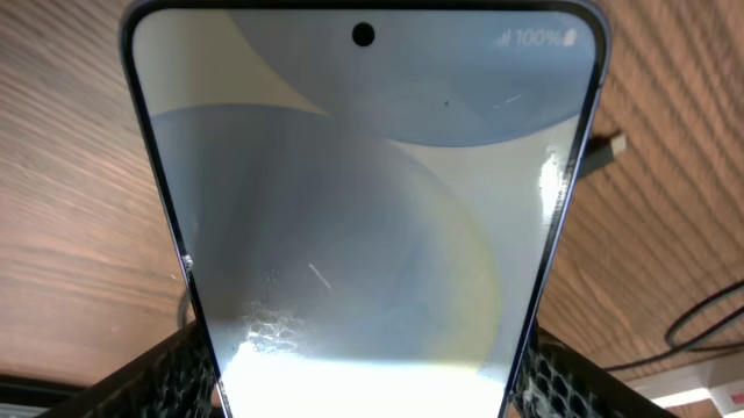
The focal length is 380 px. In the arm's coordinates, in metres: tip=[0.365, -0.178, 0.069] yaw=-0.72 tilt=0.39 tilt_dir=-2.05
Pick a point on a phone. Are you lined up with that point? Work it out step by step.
Phone: pixel (365, 127)
Spot straight below the gripper: (369, 343)
Error right in the picture ≈ 0.001 m
Error up in the picture ≈ 0.055 m
Picture right, in the arm's axes = (cos(yaw), sin(yaw)) = (cos(-0.72), sin(-0.72)) = (0.752, -0.659)
Picture up, in the arm's axes = (-sin(yaw), cos(yaw)) = (0.659, 0.752)
Move = error right × picture right + error up × picture up = 0.001 × (0.752, -0.659) + 0.055 × (0.659, 0.752) = (0.037, 0.041) m
Goal = tip + move = (0.365, -0.178) + (0.037, 0.041) = (0.402, -0.137) m
Length of the move = √(0.037² + 0.041²) = 0.055 m
Lined up (within 0.02 m)? 0.055 ≥ 0.02, so no
